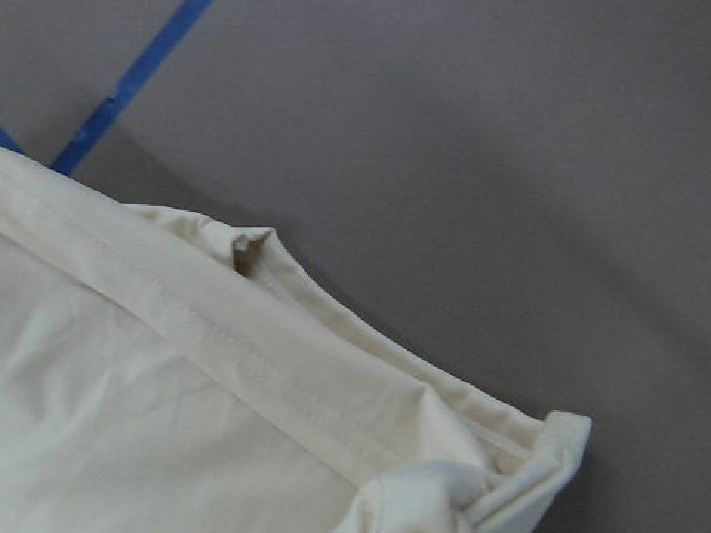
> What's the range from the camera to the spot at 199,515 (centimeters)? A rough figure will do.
28
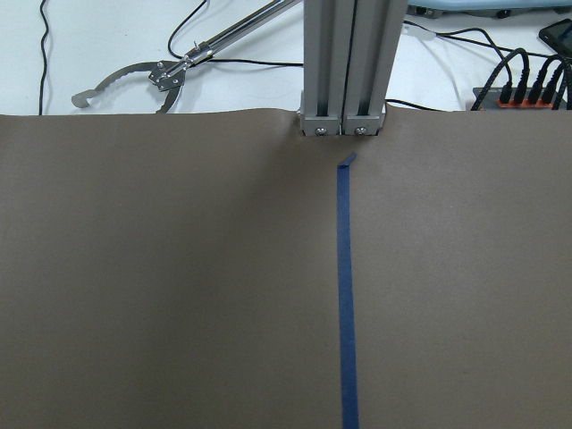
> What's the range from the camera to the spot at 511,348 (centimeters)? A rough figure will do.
27
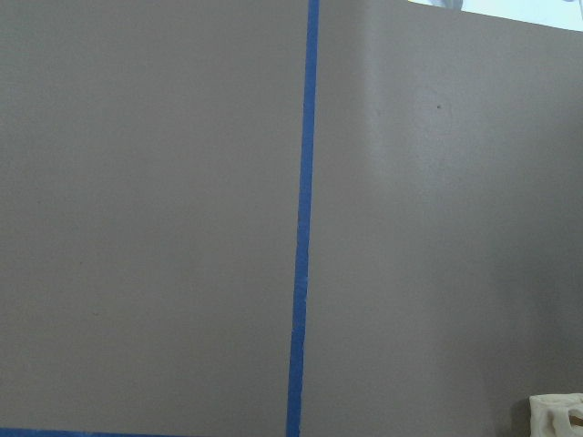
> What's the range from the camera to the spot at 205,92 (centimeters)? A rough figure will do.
36
